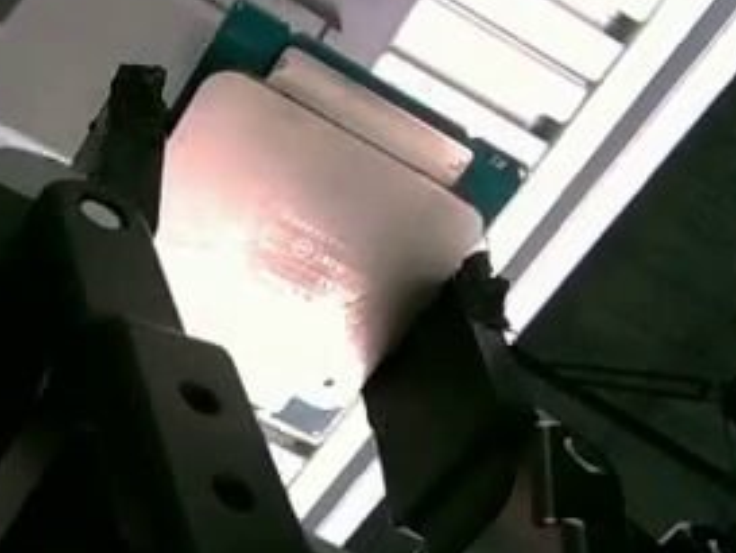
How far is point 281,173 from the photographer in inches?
5.58

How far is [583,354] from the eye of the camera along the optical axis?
1.412m

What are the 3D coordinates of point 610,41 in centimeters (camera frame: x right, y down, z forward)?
(7.7, -7.6, 36.3)

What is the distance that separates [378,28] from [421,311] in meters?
0.208

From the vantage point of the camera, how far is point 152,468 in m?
0.075

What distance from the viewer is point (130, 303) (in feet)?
0.310

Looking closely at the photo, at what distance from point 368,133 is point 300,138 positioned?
0.011m

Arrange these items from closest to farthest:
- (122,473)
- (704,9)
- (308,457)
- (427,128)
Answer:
(122,473) < (427,128) < (704,9) < (308,457)

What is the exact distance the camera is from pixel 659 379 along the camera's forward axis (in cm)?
142.4

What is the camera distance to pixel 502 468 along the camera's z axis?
0.125 metres

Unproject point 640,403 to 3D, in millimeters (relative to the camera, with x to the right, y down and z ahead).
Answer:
(343, 163, 1430)

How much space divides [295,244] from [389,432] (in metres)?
0.030

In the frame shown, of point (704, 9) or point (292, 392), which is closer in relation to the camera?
point (292, 392)

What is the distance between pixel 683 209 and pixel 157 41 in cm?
106.9

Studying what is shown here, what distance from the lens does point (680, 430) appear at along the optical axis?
4.754 feet

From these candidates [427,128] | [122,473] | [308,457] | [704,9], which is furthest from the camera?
[308,457]

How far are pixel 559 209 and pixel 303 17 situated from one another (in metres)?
0.118

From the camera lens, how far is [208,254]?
0.143 m

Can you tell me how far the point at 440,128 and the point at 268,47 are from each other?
2.7 cm

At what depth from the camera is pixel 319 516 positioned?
454mm

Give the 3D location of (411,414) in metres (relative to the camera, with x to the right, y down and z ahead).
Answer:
(0.006, 0.019, 0.149)

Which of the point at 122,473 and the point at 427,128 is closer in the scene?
the point at 122,473
